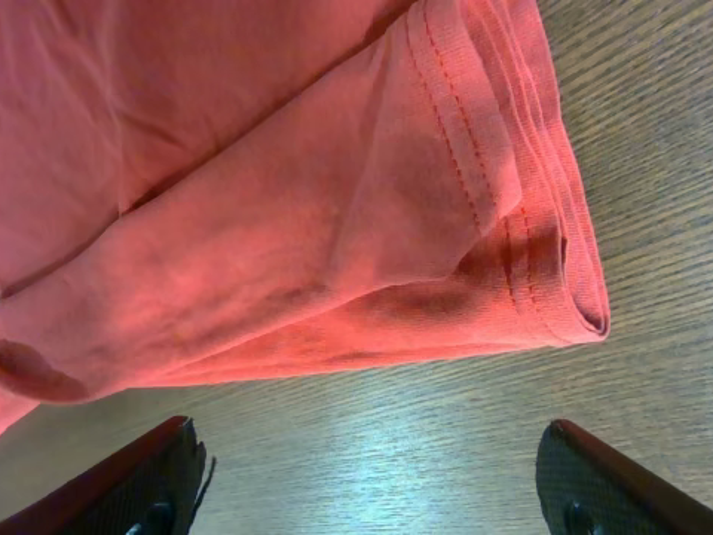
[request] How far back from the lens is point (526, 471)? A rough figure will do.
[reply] 17 centimetres
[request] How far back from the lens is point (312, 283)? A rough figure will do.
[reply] 18 centimetres
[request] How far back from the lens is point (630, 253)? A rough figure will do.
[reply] 13 centimetres
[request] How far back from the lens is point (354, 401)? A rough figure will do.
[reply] 20 centimetres
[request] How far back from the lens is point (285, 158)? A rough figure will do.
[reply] 16 centimetres
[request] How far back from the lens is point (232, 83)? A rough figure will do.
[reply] 17 centimetres
